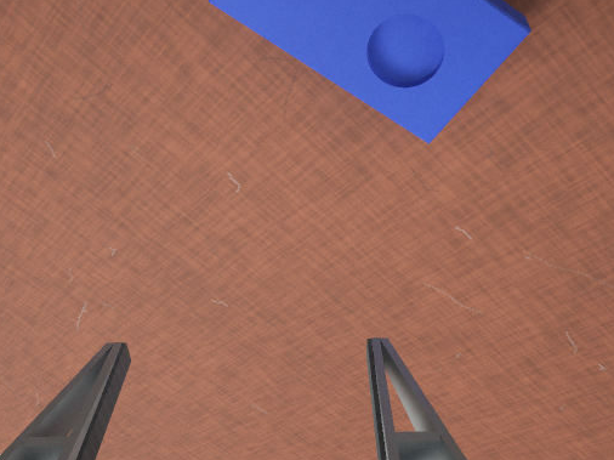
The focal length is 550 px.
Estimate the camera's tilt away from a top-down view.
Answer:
41°
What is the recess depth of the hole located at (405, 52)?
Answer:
0.3 centimetres
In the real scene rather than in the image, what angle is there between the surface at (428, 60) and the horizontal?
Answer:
0°
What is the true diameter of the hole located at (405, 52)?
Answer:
1.8 centimetres
